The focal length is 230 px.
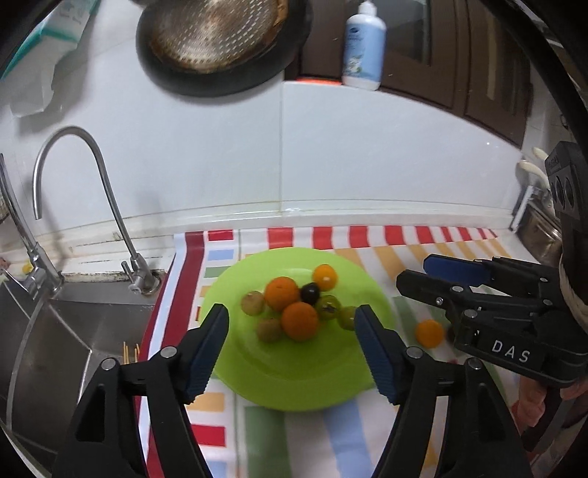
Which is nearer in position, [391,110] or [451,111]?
[391,110]

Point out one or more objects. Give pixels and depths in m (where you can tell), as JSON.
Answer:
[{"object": "green plate", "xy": [257, 371], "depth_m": 0.191}, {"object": "steel sink", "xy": [55, 331]}, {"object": "dark plum", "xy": [309, 293], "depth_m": 0.250}, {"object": "white tiled wall", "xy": [331, 154], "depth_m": 0.310}, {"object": "pan", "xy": [213, 40]}, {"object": "lotion bottle", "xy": [364, 44]}]

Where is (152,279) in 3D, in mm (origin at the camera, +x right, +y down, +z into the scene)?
(-209, 45, 291)

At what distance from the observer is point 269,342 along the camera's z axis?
22.0 cm

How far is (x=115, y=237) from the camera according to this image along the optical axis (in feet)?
1.046

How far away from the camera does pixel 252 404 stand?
0.173 meters

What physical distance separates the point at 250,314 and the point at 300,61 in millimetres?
371

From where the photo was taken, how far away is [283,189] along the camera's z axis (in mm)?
337

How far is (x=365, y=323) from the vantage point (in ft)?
0.327

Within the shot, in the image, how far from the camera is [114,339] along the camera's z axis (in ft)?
0.722

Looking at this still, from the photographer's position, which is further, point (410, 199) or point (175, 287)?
point (410, 199)

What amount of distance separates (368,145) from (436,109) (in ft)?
0.498

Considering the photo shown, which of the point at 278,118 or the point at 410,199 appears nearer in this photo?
the point at 278,118

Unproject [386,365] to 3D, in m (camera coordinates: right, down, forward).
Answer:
(0.036, 0.044, 0.072)

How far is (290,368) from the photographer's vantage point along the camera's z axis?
201 millimetres

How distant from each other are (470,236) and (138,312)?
658 millimetres

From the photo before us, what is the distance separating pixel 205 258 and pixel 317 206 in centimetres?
19.7

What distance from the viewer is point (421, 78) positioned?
0.923ft
